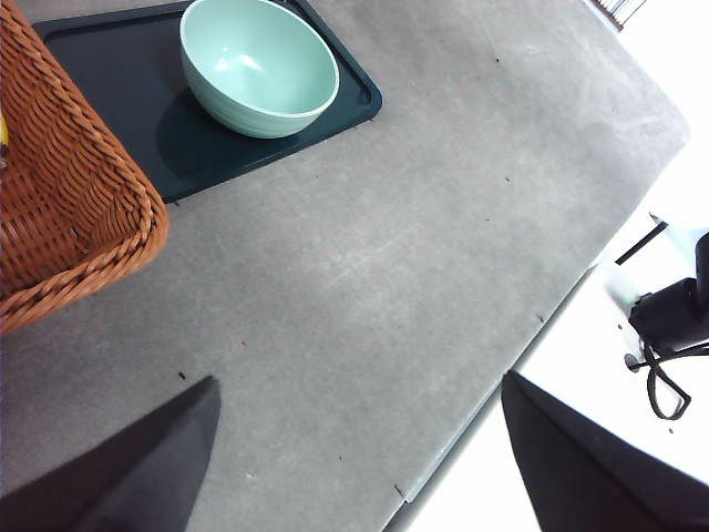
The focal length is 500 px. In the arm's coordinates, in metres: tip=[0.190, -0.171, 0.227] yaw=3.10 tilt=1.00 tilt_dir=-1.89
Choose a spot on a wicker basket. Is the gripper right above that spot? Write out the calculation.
Wicker basket: at (82, 215)
Spot straight below the gripper: (221, 509)
Offset right in the image ≈ -0.109 m
Offset up in the image ≈ 0.150 m
Image right, in the arm's axes = (cos(yaw), sin(yaw)) = (cos(3.10), sin(3.10)) = (-0.999, 0.042)
Image up, in the arm's axes = (-sin(yaw), cos(yaw)) = (-0.042, -0.999)
Move = offset right × image right + offset up × image up = -0.109 × (-0.999, 0.042) + 0.150 × (-0.042, -0.999) = (0.103, -0.154) m
Target = tip + move = (0.190, -0.171) + (0.103, -0.154) = (0.293, -0.325) m
Distance to move = √(0.103² + (-0.154)²) = 0.185 m
Lined up (within 0.02 m)? 0.185 ≥ 0.02, so no
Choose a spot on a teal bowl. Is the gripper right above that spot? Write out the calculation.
Teal bowl: at (261, 72)
Spot straight below the gripper: (221, 509)
Offset right in the image ≈ -0.021 m (as if seen from straight overhead; perspective puts the point's pixel right of the landing spot)
Offset up in the image ≈ 0.335 m
Image right, in the arm's axes = (cos(yaw), sin(yaw)) = (cos(3.10), sin(3.10)) = (-0.999, 0.042)
Image up, in the arm's axes = (-sin(yaw), cos(yaw)) = (-0.042, -0.999)
Move = offset right × image right + offset up × image up = -0.021 × (-0.999, 0.042) + 0.335 × (-0.042, -0.999) = (0.007, -0.336) m
Target = tip + move = (0.190, -0.171) + (0.007, -0.336) = (0.197, -0.507) m
Distance to move = √(0.007² + (-0.336)²) = 0.336 m
Lined up (within 0.02 m)? 0.336 ≥ 0.02, so no
